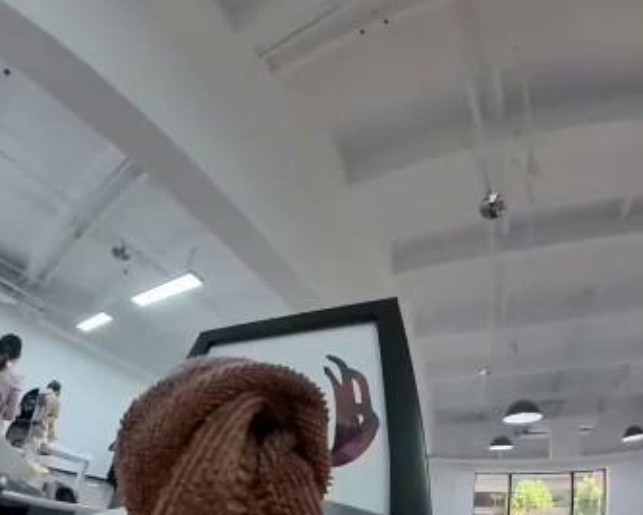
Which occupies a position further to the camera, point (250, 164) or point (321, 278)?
point (321, 278)

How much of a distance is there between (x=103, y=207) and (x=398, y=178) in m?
3.379

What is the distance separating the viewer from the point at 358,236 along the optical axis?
303.4 centimetres

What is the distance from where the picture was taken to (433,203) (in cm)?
326.0

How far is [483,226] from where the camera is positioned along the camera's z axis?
11.199 feet

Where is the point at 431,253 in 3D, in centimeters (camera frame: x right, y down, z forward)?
(138.2, -8.3, 385.2)

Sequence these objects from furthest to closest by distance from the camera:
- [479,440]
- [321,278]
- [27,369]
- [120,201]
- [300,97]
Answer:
1. [479,440]
2. [27,369]
3. [120,201]
4. [300,97]
5. [321,278]

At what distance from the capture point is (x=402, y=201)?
3.279 meters

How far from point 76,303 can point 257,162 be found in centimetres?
602.7

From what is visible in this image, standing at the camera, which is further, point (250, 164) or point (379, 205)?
point (379, 205)

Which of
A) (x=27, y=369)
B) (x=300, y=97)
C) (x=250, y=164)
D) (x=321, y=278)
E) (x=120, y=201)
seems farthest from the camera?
(x=27, y=369)

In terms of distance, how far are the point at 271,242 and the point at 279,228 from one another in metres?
0.137

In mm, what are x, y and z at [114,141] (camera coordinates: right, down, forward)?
(-799, -538, 1035)

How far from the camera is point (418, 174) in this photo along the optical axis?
9.865 feet

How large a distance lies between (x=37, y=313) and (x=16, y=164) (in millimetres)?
3741

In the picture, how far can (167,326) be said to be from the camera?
217.53 inches

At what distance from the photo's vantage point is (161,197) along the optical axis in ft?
10.298

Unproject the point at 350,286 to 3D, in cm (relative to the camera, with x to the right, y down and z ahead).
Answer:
(25.0, 24.1, 257.2)

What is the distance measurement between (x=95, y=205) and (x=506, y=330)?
6340 mm

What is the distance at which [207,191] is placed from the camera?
1.271 metres

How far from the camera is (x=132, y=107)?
0.949 meters

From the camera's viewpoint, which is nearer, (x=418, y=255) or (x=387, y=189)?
(x=387, y=189)

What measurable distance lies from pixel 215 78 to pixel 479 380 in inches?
266.51
